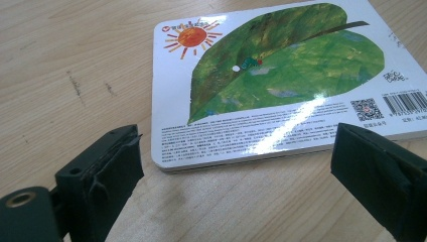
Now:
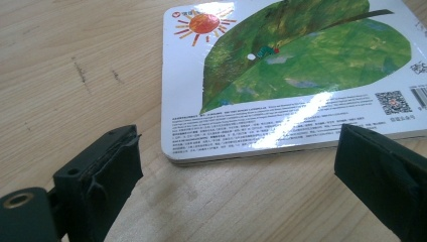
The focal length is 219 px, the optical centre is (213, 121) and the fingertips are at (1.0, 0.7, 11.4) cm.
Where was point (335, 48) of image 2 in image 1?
[315, 59]
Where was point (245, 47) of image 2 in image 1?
[230, 59]
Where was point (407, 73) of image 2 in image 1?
[380, 81]
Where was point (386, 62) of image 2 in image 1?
[361, 71]
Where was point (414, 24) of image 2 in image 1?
[388, 35]
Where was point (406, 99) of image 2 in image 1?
[378, 106]
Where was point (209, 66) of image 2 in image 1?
[197, 78]
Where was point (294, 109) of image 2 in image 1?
[275, 118]
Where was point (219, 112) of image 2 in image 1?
[205, 122]
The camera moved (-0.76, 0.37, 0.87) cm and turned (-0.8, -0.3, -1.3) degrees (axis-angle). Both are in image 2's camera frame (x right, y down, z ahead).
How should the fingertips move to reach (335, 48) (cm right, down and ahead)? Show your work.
In image 1: (315, 59)
Lens distortion: small
Corrected for the turn = (315, 59) rotated by (0.8, 0.3, 1.3) degrees = (318, 58)
Shift in x = 318 - 335 = -17 px
Pixels from centre = 318 - 213 = 105 px
Depth = (focal length · move right - pixels from centre · move ahead) / shift = (219 · (-0.76) - 105 · 0.87) / (-17) = (-166.44 - 91.35) / (-17) = -257.79 / (-17) = 15.2 cm
Right of the camera = (x - centre x) · depth / focal length = (335 - 213) · 15.2 / 219 = 8.5 cm
Down from the camera = (y - centre y) · depth / focal length = (48 - 121) · 15.2 / 219 = -5.1 cm
From the fingertips = (right, down, depth) - fingertips = (8.5, -5.1, 15.2) - (1.0, 0.7, 11.4) = (7.5, -5.8, 3.8) cm
If I closed now, would that point be between the fingertips? no
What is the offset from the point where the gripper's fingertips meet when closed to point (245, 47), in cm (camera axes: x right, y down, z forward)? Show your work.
In image 1: (230, 59)
Lens distortion: small
Corrected for the turn = (230, 59) rotated by (0.8, 0.3, 1.3) degrees = (233, 56)
Shift in x = 233 - 245 = -12 px
Pixels from centre = 233 - 213 = 20 px
Depth = (focal length · move right - pixels from centre · move ahead) / shift = (219 · (-0.76) - 20 · 0.87) / (-12) = (-166.44 - 17.4) / (-12) = -183.84 / (-12) = 15.3 cm
Right of the camera = (x - centre x) · depth / focal length = (245 - 213) · 15.3 / 219 = 2.2 cm
Down from the camera = (y - centre y) · depth / focal length = (47 - 121) · 15.3 / 219 = -5.2 cm
From the fingertips = (right, down, depth) - fingertips = (2.2, -5.2, 15.3) - (1.0, 0.7, 11.4) = (1.2, -5.9, 3.9) cm
If I closed now, would that point be between the fingertips? no
